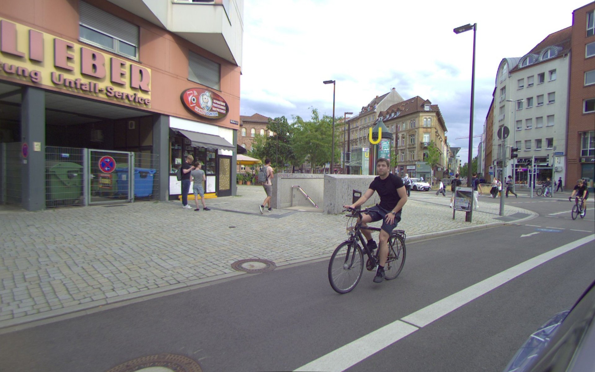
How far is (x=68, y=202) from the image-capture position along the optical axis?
10.1 m

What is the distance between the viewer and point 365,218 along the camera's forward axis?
15.0 feet

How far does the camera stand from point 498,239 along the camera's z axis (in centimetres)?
816

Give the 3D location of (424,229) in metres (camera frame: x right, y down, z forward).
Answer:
(3.82, 1.33, 8.97)

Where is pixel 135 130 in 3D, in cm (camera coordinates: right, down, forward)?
(-702, -223, 1371)

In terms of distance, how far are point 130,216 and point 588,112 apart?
1971 inches

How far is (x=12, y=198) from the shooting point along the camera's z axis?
31.9 ft

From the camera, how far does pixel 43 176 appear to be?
9.31 meters

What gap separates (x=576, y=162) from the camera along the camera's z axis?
38454mm

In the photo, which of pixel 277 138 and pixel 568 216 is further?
pixel 277 138

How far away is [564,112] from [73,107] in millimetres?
51944

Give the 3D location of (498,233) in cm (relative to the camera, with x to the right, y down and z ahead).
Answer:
(611, 148, 916)

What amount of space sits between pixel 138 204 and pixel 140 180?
1.63 m

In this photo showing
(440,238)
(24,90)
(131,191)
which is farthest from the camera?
(131,191)

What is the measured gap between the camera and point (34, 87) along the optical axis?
9.05 meters

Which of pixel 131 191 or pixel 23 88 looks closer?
pixel 23 88

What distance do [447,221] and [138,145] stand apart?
12858 mm

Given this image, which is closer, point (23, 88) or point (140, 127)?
point (23, 88)

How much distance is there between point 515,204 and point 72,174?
22.8m

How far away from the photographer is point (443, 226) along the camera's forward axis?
967 cm

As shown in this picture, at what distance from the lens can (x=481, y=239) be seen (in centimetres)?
831

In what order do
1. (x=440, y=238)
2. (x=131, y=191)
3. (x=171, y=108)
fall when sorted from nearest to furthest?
(x=440, y=238) < (x=131, y=191) < (x=171, y=108)

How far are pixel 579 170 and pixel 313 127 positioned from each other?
3541cm
